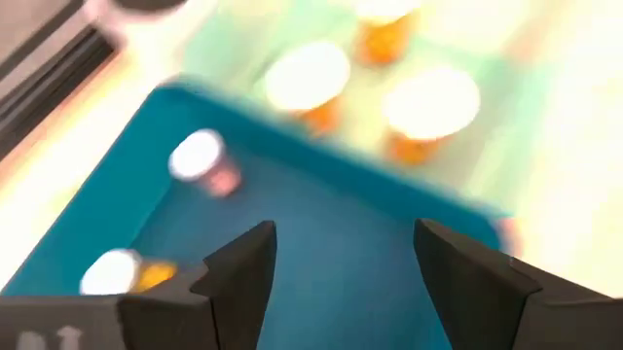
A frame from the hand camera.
Q: how far sideways is the white cap at <308, 76> from the tool tip
A: 15mm left to line up with the white cap at <308, 76>.
Q: how much further does the gripper need to advance to be level with the white cap at <308, 76>
A: Estimated 130mm.
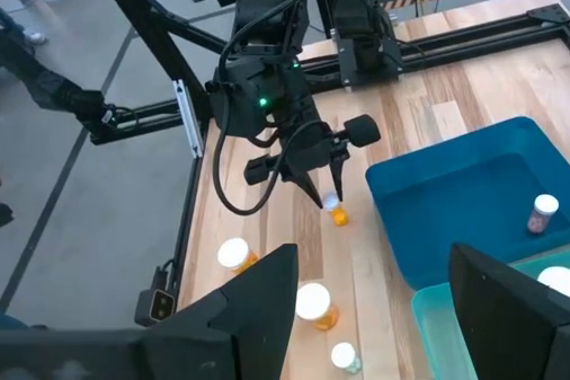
Q: how far sideways is the bottle at <544, 202> from the tool tip
A: 247mm right to line up with the bottle at <544, 202>.
Q: how much further does the gripper need to advance to be level with the bottle at <544, 202>
A: Estimated 327mm.
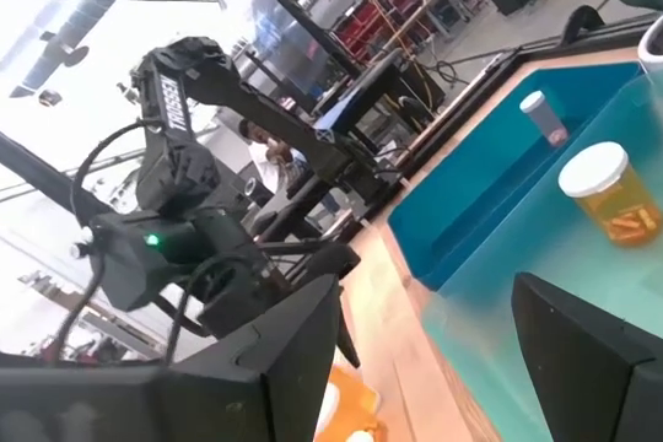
Q: how far sideways is the white cap at <592, 171> from the tool tip
A: 127mm right to line up with the white cap at <592, 171>.
Q: how much further does the gripper need to advance to be level with the white cap at <592, 171>
A: Estimated 166mm.
